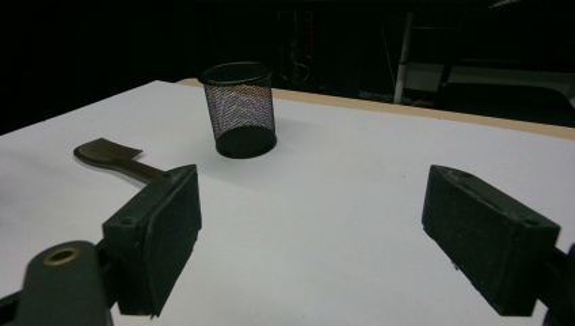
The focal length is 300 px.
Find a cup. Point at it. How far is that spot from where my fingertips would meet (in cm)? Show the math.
Where the fingertips would meet: at (310, 179), depth ~ 11.2 cm
Cup: at (236, 82), depth ~ 31.4 cm
Forward = object depth - fingertip depth = 31.4 - 11.2 = 20.2 cm
Right of the fingertips ~ -6.2 cm
Down from the fingertips ~ -9.2 cm
Straight-line distance = sqrt(forward**2 + right**2 + down**2) = sqrt(20.2**2 + (-6.2)**2 + (-9.2)**2) = 23.0 cm
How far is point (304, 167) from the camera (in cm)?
34.5
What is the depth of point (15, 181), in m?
0.35
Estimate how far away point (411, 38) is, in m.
1.51
